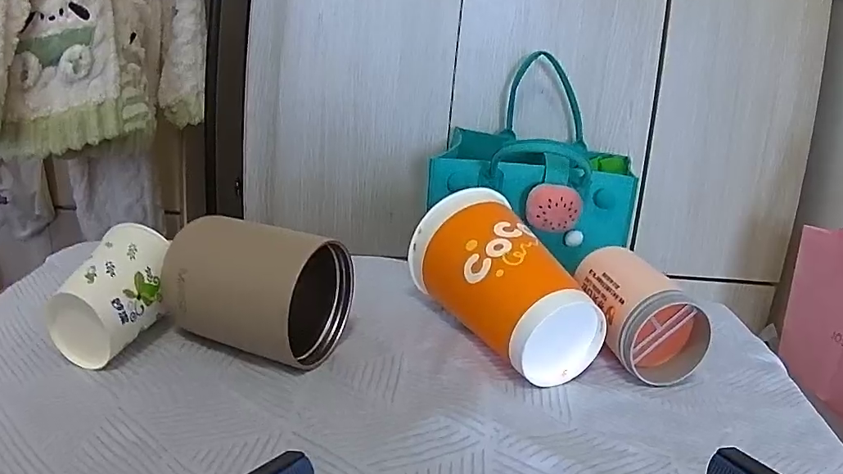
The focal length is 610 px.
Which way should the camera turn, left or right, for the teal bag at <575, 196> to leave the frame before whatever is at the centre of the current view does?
left

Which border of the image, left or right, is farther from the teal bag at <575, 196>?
left

